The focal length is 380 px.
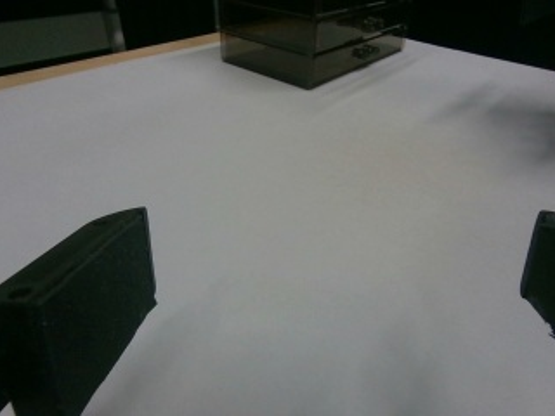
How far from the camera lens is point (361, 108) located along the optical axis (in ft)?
1.193

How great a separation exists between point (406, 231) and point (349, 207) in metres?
0.039

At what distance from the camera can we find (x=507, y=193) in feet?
0.843

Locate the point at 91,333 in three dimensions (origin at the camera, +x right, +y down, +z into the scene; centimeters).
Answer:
(-3.3, 2.3, 7.0)

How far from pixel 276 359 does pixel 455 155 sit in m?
0.229

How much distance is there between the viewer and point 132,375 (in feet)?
0.492

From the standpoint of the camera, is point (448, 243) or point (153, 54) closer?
point (448, 243)

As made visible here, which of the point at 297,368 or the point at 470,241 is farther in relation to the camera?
the point at 470,241

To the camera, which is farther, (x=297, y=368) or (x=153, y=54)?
(x=153, y=54)

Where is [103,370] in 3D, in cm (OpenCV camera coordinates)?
(-3.3, 3.1, 7.3)

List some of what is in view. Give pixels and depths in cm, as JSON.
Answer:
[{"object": "drawer box", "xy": [311, 39], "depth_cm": 36.6}]

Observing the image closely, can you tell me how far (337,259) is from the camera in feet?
0.663

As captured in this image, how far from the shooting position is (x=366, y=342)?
16.3 centimetres

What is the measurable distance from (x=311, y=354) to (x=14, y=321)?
0.401 feet

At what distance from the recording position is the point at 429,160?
28.9 cm

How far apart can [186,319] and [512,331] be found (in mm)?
150

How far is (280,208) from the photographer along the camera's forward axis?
235 mm

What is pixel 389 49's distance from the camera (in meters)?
0.498
